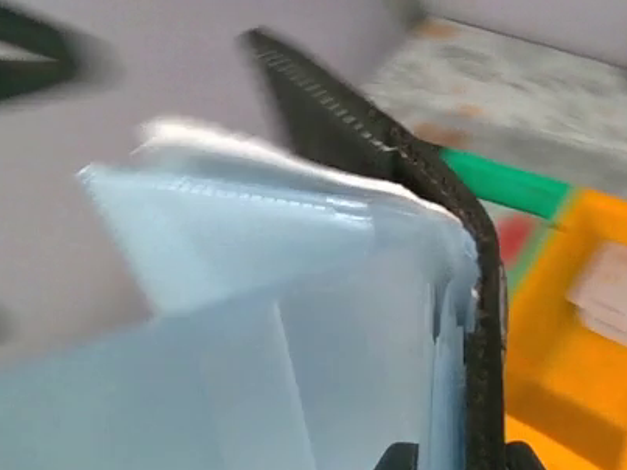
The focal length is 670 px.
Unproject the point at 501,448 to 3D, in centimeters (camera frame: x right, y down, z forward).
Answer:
(2.3, 2.6, 7.9)

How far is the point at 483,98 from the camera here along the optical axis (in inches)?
25.73

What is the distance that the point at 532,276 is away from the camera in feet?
1.38

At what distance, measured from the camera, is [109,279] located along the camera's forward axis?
2.464 ft

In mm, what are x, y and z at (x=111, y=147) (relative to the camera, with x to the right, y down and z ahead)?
(-188, -84, 695)

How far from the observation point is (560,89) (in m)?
0.60

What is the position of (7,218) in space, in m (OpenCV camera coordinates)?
(-0.271, -0.015, 0.673)

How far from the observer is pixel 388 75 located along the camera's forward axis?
759mm

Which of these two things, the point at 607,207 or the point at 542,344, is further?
the point at 542,344

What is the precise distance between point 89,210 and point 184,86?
0.15m

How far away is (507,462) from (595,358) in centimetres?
40.9

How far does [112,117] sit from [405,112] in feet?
0.93

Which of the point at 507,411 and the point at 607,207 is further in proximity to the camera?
the point at 507,411

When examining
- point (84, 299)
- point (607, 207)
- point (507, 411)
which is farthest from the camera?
point (84, 299)

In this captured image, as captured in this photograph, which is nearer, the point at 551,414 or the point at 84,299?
the point at 551,414

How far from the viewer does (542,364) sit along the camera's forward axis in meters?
0.46

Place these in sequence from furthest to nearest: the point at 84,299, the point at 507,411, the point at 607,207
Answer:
the point at 84,299 > the point at 507,411 > the point at 607,207

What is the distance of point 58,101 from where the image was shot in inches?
25.69

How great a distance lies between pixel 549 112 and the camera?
594 millimetres

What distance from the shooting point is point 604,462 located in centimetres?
40.3

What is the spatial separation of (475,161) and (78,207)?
0.40m

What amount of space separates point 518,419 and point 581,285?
0.10m
